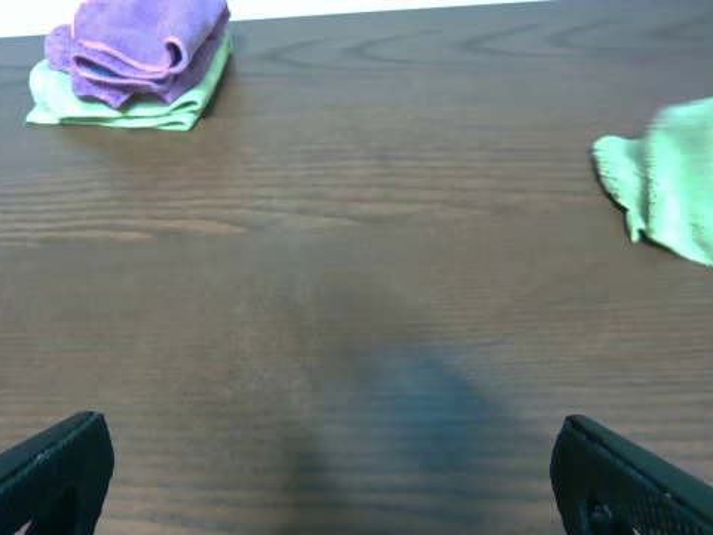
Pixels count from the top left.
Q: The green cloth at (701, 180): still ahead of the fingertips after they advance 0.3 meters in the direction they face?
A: no
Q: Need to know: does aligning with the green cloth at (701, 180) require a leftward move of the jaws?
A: no
